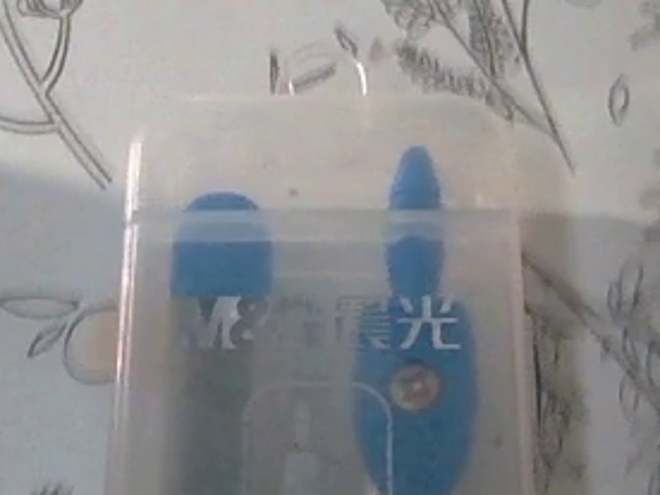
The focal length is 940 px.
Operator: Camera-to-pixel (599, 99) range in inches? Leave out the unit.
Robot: 4.9
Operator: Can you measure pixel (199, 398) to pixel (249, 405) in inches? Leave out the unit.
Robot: 0.2
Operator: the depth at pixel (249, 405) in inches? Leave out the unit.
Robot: 3.7
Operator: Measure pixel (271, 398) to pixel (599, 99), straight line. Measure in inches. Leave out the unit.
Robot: 2.4
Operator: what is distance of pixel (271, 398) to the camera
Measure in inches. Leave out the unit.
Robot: 3.7
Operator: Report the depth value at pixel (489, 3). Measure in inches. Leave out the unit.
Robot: 5.2
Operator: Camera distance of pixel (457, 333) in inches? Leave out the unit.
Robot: 4.0
